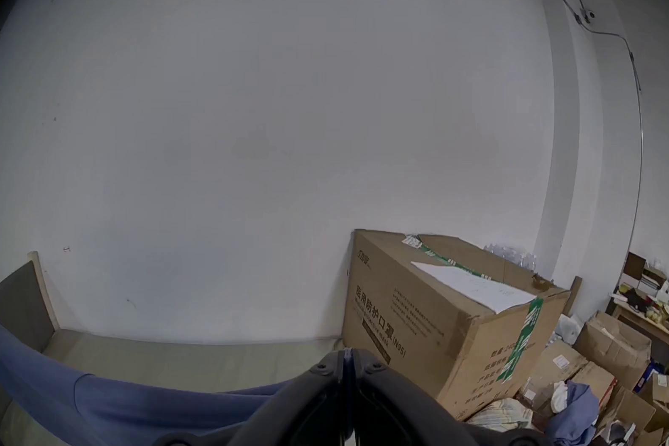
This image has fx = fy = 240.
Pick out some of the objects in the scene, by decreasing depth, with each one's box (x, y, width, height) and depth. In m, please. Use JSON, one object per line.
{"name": "clear plastic bag", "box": [484, 244, 52, 27], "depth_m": 1.371}
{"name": "white paper sheet", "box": [411, 262, 125, 51], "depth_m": 0.466}
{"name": "large cardboard box", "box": [343, 230, 226, 189], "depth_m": 0.414}

